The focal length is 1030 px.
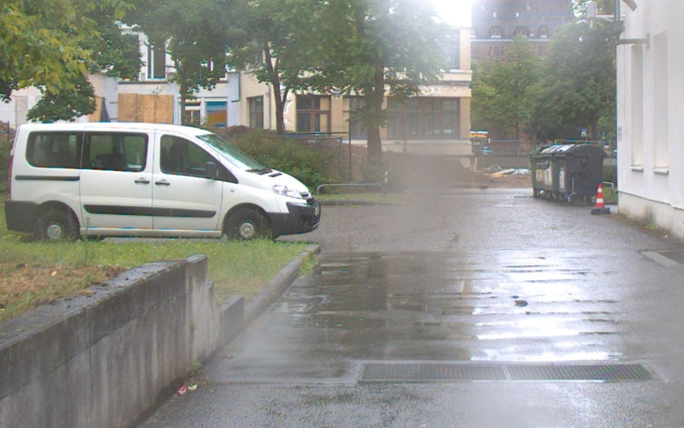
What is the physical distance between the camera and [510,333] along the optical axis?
8.96m

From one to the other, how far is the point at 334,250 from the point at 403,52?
1651 cm

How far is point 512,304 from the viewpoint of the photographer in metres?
10.5

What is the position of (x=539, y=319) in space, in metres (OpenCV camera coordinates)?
(1.84, 0.94, 9.64)

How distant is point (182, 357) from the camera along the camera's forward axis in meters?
7.01

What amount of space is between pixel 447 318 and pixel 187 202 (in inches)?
283

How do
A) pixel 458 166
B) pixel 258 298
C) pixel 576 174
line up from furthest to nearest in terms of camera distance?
pixel 458 166
pixel 576 174
pixel 258 298

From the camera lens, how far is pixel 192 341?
23.9 ft

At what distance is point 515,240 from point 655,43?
4.44 metres

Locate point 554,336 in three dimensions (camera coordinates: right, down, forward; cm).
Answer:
(180, 99, 874)

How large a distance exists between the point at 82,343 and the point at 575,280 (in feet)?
25.4

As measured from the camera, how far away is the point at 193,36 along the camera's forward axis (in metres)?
33.0

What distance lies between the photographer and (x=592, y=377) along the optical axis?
7124 millimetres

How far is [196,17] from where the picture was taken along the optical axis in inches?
1209

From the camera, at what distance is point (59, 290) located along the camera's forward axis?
5.75 metres

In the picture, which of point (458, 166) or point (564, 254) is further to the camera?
point (458, 166)

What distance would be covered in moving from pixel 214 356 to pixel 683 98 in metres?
10.3

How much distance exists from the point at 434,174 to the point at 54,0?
137ft

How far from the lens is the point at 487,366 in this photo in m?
7.54

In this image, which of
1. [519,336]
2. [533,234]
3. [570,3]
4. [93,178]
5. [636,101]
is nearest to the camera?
[519,336]

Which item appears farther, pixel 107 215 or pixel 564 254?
pixel 107 215

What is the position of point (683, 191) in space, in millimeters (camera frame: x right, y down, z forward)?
(5297, -315, 15811)
